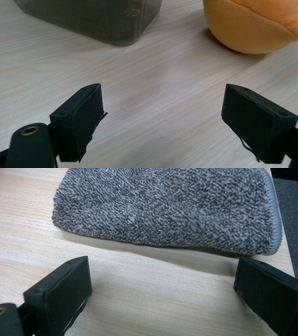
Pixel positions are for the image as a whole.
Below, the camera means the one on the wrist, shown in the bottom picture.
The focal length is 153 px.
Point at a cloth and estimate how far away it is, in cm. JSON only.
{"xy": [165, 206], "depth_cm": 9.9}
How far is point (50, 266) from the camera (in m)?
0.104
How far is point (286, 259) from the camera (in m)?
0.105
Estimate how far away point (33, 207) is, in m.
0.128
